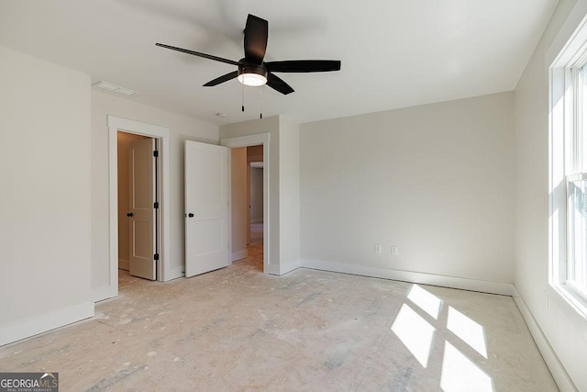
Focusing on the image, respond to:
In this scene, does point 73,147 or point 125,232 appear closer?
point 73,147

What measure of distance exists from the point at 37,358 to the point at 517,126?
198 inches

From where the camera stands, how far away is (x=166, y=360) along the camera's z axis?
205 centimetres

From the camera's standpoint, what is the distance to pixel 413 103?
12.1ft

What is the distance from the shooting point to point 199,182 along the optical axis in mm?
4266

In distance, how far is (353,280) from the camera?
3.96 metres

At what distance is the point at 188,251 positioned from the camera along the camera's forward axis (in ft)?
13.4

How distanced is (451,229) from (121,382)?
3776mm

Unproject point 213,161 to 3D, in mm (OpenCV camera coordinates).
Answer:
(-1330, -577, 4488)

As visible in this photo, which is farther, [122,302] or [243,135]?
[243,135]

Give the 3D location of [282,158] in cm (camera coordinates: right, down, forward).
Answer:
(-18, -59, 428)

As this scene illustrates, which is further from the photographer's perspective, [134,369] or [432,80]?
[432,80]

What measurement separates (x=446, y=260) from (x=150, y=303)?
374 cm

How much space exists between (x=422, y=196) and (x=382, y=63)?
1.99m

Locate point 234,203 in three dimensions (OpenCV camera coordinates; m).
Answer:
(-1.12, 0.14, 5.15)

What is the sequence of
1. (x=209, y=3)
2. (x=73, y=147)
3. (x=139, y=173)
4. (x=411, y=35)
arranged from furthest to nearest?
(x=139, y=173) → (x=73, y=147) → (x=411, y=35) → (x=209, y=3)

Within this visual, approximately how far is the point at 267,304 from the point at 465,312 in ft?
6.92

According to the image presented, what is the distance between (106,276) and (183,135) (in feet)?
7.34

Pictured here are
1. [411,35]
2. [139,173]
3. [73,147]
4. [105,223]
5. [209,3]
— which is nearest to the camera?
[209,3]

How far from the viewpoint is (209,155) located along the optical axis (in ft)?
14.5

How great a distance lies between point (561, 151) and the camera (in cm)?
188

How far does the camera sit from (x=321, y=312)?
2871mm

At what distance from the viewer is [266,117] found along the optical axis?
4.34 metres
